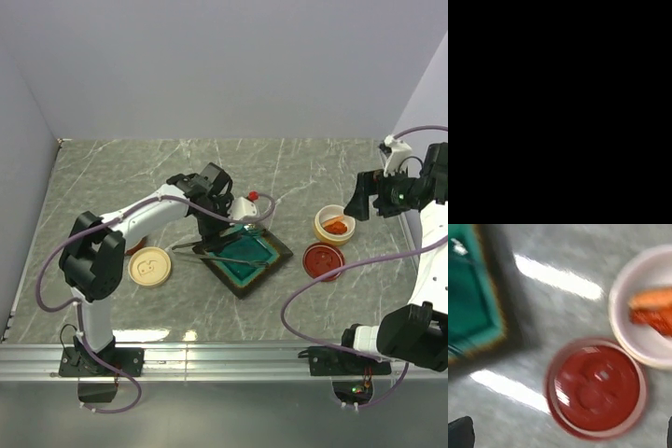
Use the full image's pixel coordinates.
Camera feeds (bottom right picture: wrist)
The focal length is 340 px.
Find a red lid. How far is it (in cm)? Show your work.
Position in the image: (595, 387)
Edge pixels: (557, 353), (632, 428)
Apparent size = √((632 − 557)² + (428 − 353)²) = 106 px
True size ≈ 12.1 cm
Distance from the camera = focal length × true size ÷ apparent size = 340 × 12.1 ÷ 106 = 38.8 cm
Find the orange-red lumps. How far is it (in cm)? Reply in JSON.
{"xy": [670, 318], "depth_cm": 33.3}
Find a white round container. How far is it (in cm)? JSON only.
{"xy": [642, 276], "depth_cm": 33.8}
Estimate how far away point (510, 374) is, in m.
0.422
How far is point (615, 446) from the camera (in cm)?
39.9
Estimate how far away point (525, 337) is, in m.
0.413
